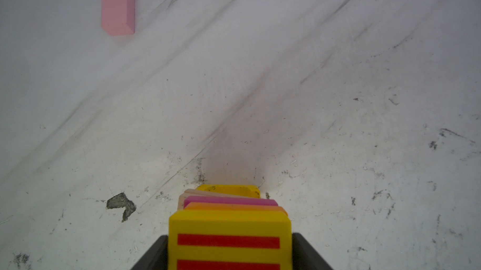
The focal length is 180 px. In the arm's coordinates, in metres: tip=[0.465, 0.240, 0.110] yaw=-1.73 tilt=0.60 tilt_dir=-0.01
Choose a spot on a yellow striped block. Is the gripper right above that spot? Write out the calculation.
Yellow striped block: pixel (229, 252)
Spot straight below the gripper: (226, 243)
Gap right in the picture ~ 0.003 m
Gap up in the picture ~ 0.001 m
Picture right, in the arm's axes = (cos(yaw), sin(yaw)) = (cos(-1.73), sin(-1.73)) = (-0.159, -0.987)
Picture up, in the arm's axes = (-sin(yaw), cos(yaw)) = (0.987, -0.159)
Move = gap right * picture right + gap up * picture up = 0.003 * (-0.159, -0.987) + 0.001 * (0.987, -0.159) = (0.001, -0.003) m
Goal = tip + move = (0.465, 0.240) + (0.001, -0.003) = (0.466, 0.237) m
Length of the move = sqrt(0.001**2 + (-0.003)**2) = 0.003 m
Lined up (within 0.02 m)? 0.003 < 0.02, so yes
